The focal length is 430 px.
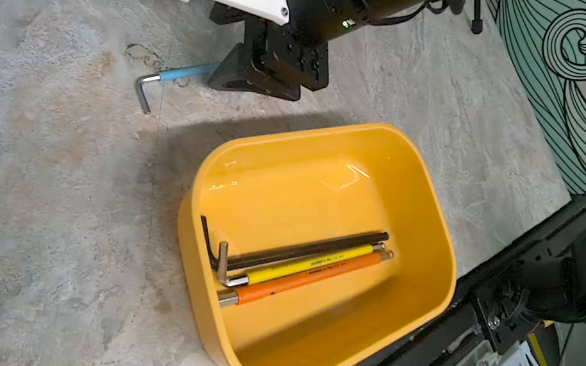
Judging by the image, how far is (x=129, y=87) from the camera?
0.34 m

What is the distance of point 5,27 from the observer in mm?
300

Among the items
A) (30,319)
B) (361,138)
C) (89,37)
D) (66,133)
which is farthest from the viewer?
(361,138)

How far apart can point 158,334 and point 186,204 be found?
87mm

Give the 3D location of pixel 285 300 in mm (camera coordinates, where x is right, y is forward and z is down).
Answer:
(-7, 369, 91)

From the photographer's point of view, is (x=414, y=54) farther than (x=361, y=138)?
Yes

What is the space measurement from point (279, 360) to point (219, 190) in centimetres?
13.3

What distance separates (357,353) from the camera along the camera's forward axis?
0.33 meters

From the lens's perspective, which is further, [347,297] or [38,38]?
[347,297]

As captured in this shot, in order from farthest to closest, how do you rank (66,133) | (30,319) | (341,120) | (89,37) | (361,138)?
(341,120) > (361,138) > (89,37) > (66,133) > (30,319)

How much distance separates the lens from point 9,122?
288 millimetres

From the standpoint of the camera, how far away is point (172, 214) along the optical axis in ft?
1.10

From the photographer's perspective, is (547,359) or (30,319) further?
(547,359)

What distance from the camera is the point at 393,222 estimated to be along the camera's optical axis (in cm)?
44.4

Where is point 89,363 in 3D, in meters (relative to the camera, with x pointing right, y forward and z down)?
(-0.131, 0.283, 0.107)

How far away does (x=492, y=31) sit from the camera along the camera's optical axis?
71.8 cm

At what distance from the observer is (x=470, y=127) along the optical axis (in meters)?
0.60

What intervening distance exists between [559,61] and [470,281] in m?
0.45

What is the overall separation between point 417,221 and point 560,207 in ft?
1.30

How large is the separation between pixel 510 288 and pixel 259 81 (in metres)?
0.39

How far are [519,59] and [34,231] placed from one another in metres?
0.79

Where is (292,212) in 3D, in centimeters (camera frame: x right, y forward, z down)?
(-0.1, 39.2, 2.4)

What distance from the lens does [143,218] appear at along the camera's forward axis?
1.059 feet
